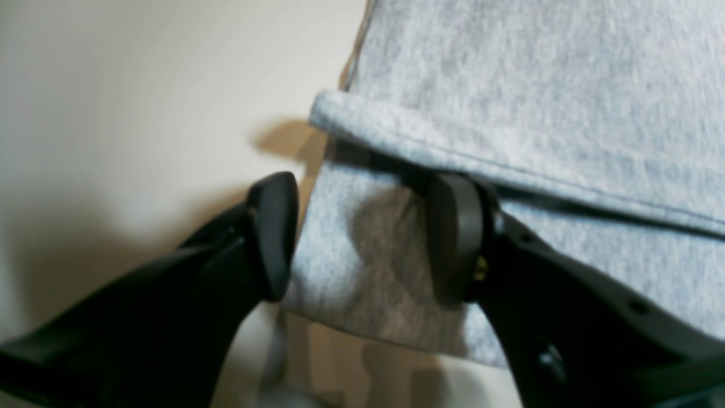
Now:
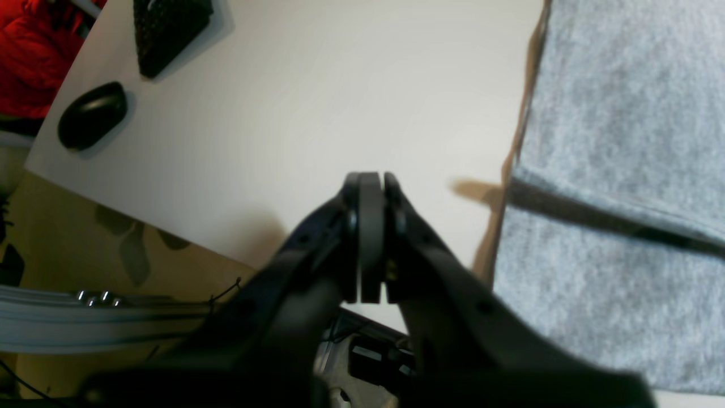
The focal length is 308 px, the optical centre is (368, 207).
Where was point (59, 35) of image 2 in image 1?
out of view
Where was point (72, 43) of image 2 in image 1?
out of view
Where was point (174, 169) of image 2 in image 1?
out of view
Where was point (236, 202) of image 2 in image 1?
out of view
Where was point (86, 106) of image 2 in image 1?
out of view
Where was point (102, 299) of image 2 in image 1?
out of view
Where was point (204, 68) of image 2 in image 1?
out of view
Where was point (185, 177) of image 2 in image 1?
out of view
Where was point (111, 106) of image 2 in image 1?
out of view
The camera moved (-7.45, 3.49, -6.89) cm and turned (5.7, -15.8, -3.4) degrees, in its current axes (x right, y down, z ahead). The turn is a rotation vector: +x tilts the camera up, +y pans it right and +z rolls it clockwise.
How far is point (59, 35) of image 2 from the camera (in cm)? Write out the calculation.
Match in image 1: out of view, so can't triangulate
Estimated depth ~ 108.9 cm
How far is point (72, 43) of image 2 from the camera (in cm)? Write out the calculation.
Match in image 1: out of view, so can't triangulate
Estimated depth ~ 112.3 cm
